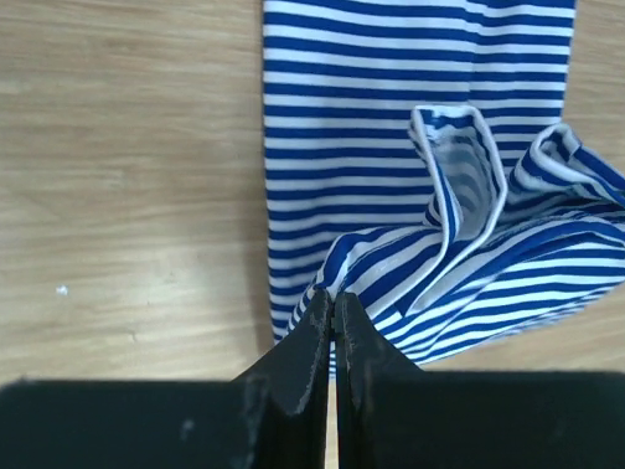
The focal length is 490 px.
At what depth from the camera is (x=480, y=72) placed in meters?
0.253

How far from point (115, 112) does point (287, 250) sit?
9.6cm

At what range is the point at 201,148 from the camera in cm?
22.3

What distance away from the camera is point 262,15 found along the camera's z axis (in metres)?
0.216

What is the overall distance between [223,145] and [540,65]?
0.176 metres

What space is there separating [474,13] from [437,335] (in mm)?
170

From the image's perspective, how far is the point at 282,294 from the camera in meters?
0.245

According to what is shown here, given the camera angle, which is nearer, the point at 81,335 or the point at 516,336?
the point at 81,335

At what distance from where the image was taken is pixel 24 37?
7.50 inches

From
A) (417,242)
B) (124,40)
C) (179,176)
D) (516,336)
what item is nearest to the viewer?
(417,242)

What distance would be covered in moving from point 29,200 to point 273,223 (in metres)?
0.102

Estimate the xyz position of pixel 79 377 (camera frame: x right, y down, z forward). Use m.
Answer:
(-0.107, 0.066, 0.230)

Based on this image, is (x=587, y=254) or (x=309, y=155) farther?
(x=309, y=155)

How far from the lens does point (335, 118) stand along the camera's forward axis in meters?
0.236

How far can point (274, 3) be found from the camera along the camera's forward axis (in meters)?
0.213

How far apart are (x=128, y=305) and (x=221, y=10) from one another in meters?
0.138

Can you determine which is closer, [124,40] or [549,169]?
[549,169]

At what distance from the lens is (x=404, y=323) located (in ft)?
0.514

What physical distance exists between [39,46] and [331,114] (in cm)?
12.2

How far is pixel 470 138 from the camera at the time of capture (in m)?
0.169

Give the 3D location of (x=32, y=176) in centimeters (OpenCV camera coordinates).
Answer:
(-11.2, -2.3, 20.3)

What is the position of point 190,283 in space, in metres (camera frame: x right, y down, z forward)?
(-0.058, 0.023, 0.237)

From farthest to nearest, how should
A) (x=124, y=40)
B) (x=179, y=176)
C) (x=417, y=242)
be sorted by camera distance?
1. (x=179, y=176)
2. (x=124, y=40)
3. (x=417, y=242)
